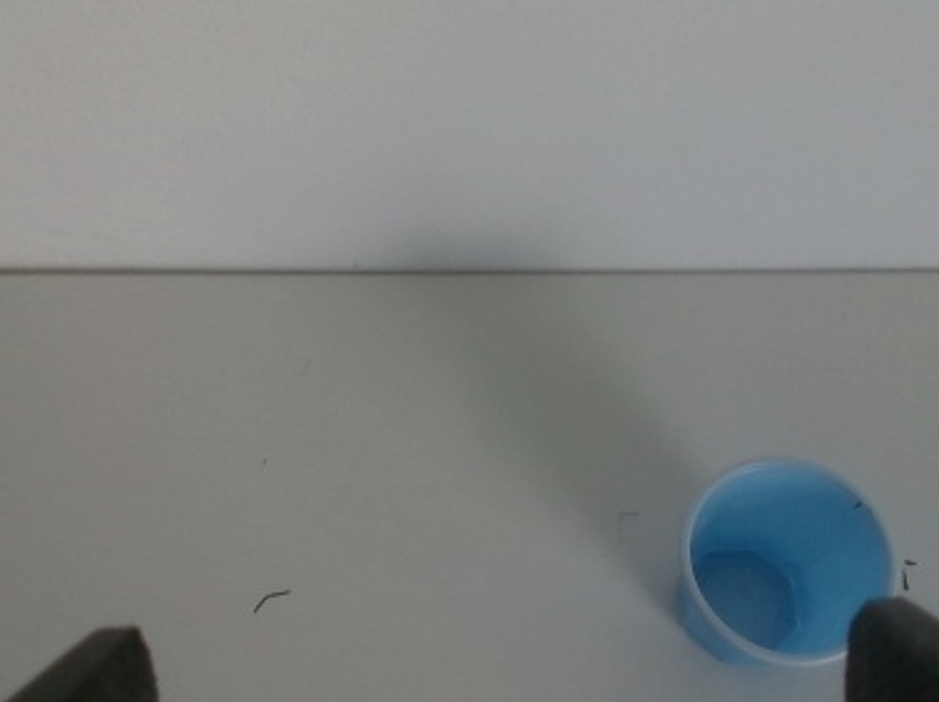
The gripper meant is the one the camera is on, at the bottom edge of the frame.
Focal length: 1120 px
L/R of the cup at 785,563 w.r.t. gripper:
right
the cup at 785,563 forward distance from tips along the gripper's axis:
12 inches
